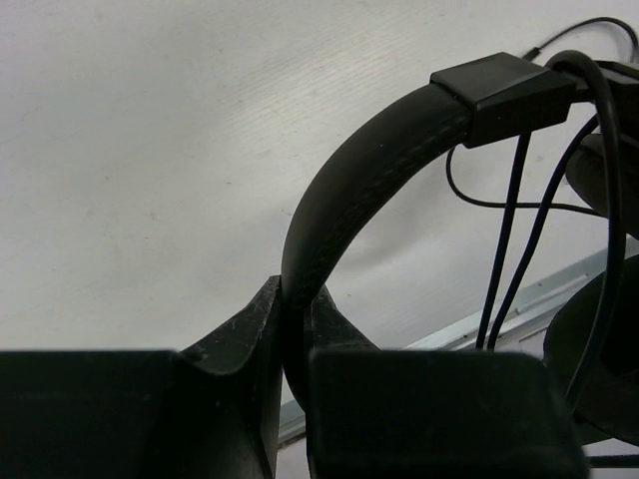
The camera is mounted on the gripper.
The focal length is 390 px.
Question: Calculate the distance from the slider block at pixel <504, 92> to the spot at <16, 112>.
Answer: 34.0 centimetres.

Question: Which is further off, the spot at <16, 112> or the slider block at pixel <504, 92>?
Answer: The spot at <16, 112>.

Question: For this image, determine the depth of the spot at <126, 313>.
Answer: 32.9 centimetres.

Question: Depth reading at the spot at <296, 237>?
Answer: 10.9 centimetres.

Question: How far apart are the spot at <593, 249> and the spot at <165, 259> in real space, point to point?
Answer: 38.5 centimetres.

